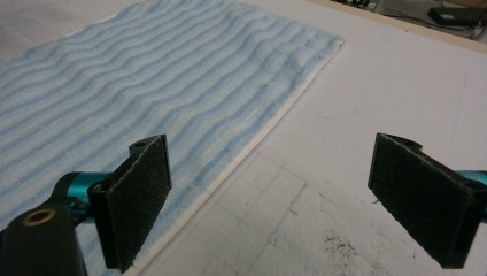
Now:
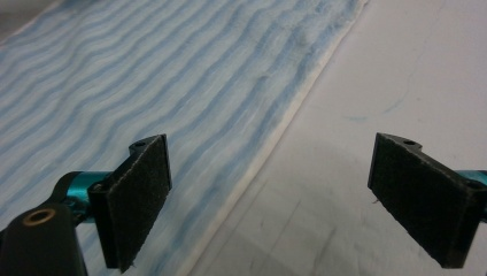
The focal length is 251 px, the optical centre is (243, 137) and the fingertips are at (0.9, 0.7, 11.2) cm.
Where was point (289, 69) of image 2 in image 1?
[284, 82]
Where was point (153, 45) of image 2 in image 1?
[181, 56]
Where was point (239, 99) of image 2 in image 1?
[246, 98]
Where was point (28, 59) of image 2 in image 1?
[76, 53]
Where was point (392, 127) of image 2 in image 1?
[351, 126]
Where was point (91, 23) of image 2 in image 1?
[129, 36]
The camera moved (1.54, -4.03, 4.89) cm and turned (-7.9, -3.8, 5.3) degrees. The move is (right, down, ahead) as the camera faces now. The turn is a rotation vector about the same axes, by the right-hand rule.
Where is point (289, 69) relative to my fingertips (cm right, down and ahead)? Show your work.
Match in image 1: (284, 82)
Lens distortion: small
With the camera's turn undone = (284, 82) rotated by (7.9, 3.8, -5.3) degrees = (296, 39)
Disparity in y = 39 - 69 = -30 px
Pixels from centre = 39 - 137 = -98 px
Depth = (focal length · move down - pixels from centre · move ahead) / disparity = (251 · (-4.03) - (-98) · 4.89) / (-30) = (-1011.53 - (-479.22)) / (-30) = -532.31 / (-30) = 17.7 cm
Right of the camera = (x - centre x) · depth / focal length = (289 - 243) · 17.7 / 251 = 3.2 cm
Down from the camera = (y - centre y) · depth / focal length = (69 - 137) · 17.7 / 251 = -4.8 cm
Offset = (right, down, depth) - fingertips = (3.2, -4.8, 17.7) - (0.9, 0.7, 11.2) = (2.3, -5.5, 6.5) cm
Between the fingers? no
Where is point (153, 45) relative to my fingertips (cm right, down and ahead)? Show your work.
Match in image 1: (181, 56)
Lens distortion: small
With the camera's turn undone = (181, 56) rotated by (7.9, 3.8, -5.3) degrees = (186, 23)
Disparity in x = 186 - 153 = 33 px
Pixels from centre = 186 - 243 = -57 px
Depth = (focal length · move right - pixels from centre · move ahead) / disparity = (251 · 1.54 - (-57) · 4.89) / 33 = (386.54 - (-278.73)) / 33 = 665.27 / 33 = 20.2 cm
Right of the camera = (x - centre x) · depth / focal length = (153 - 243) · 20.2 / 251 = -7.2 cm
Down from the camera = (y - centre y) · depth / focal length = (45 - 137) · 20.2 / 251 = -7.4 cm
Offset = (right, down, depth) - fingertips = (-7.2, -7.4, 20.2) - (0.9, 0.7, 11.2) = (-8.1, -8.1, 9.0) cm
Between the fingers? no
